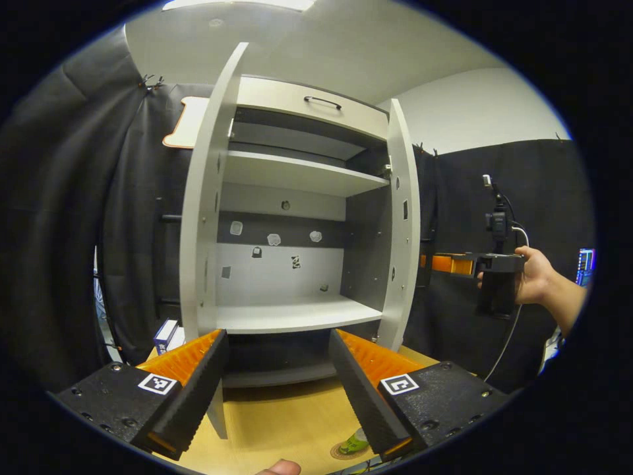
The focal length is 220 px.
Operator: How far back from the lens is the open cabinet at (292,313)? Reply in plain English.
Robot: The open cabinet at (292,313) lies at roughly 545 millimetres from the camera.
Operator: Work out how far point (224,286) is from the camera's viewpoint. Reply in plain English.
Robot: The z-distance from the camera to point (224,286) is 676 millimetres.
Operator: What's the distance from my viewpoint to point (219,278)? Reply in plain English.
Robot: The distance from the camera to point (219,278) is 669 millimetres.
